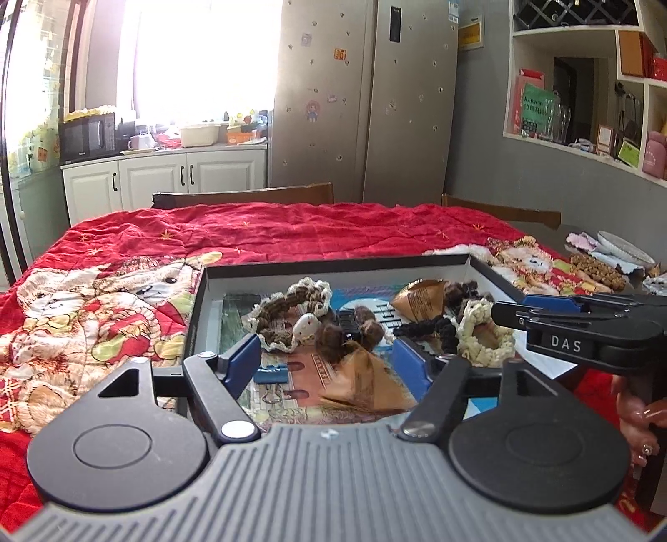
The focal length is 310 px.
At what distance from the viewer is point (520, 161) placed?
3.638ft

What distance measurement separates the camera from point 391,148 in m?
1.431

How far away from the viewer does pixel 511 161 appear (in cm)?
116.2

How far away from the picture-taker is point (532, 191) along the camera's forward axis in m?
1.063

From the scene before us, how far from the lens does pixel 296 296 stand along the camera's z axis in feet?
0.896

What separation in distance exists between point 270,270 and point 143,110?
221.2cm

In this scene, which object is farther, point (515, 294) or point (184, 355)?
point (515, 294)

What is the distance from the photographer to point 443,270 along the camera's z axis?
14.47 inches

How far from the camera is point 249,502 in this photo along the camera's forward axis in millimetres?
39

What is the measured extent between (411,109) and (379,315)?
1.390 meters

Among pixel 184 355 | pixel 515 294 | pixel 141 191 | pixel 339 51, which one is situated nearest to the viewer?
pixel 184 355

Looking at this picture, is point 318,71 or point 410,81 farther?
point 410,81

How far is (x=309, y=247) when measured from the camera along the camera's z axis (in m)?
0.449

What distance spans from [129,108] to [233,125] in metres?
0.866

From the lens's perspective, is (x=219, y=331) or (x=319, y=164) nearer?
(x=219, y=331)

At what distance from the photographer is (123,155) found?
144.9 centimetres

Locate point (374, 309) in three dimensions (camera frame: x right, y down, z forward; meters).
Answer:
(0.044, 0.045, 0.309)

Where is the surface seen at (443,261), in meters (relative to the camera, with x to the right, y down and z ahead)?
(0.140, -0.005, 0.366)

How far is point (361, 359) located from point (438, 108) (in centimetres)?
157.4

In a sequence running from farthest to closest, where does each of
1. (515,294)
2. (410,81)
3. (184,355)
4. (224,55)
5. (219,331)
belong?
(224,55)
(410,81)
(515,294)
(219,331)
(184,355)

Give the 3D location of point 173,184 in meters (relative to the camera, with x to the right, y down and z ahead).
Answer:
(-0.909, -0.464, 1.599)

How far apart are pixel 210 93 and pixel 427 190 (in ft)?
5.217

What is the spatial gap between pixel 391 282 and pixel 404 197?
130.3 centimetres
